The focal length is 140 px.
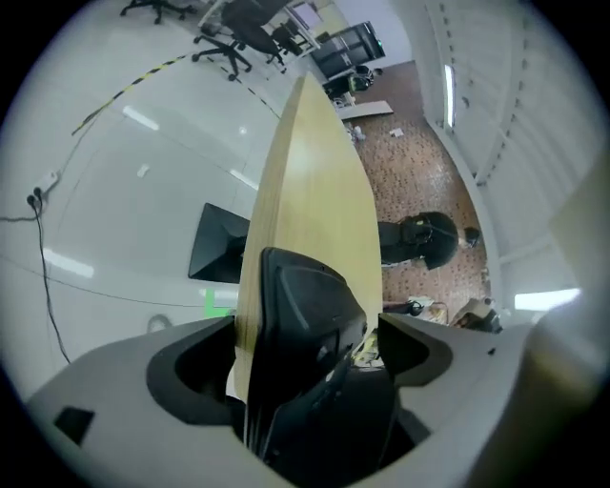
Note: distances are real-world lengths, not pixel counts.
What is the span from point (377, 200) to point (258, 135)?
2.62m

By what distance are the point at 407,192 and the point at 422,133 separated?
1866mm

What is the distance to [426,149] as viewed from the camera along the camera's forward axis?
2.38m

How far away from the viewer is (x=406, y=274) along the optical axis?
2.21 m

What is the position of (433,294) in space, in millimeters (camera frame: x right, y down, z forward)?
(2080, 786, 1889)

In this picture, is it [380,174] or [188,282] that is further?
[380,174]

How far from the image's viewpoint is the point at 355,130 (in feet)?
10.54

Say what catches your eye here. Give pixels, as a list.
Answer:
- calculator (300, 287)
- table (315, 163)

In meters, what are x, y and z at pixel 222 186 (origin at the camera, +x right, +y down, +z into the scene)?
(-0.526, -0.375, 0.784)

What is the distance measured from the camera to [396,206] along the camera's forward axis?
8.447 feet

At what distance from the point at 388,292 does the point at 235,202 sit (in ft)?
8.59

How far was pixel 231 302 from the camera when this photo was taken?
30.26 inches

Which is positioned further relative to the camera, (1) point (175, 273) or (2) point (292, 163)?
(1) point (175, 273)

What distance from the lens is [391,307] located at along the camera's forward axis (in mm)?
1570

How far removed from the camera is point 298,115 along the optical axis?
0.511 ft

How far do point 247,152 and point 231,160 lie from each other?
182 mm

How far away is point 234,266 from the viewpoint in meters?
0.79

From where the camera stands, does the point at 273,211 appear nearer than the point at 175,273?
Yes
